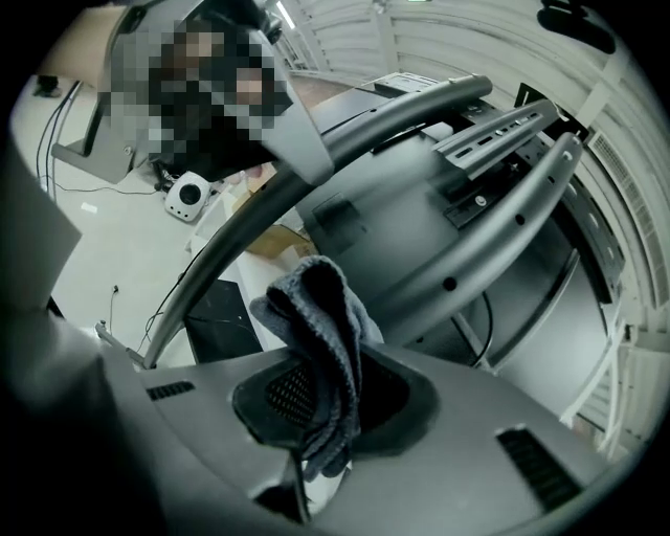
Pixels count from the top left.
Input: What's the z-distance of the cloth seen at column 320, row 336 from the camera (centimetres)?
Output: 6.7 centimetres
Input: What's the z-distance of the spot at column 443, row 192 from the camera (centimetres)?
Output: 20.2 centimetres
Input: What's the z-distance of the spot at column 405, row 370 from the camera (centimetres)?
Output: 6.1 centimetres
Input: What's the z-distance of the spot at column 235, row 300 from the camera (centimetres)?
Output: 49.3 centimetres
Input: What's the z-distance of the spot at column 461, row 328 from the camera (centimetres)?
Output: 17.3 centimetres
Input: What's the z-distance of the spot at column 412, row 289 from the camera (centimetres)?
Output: 18.6 centimetres
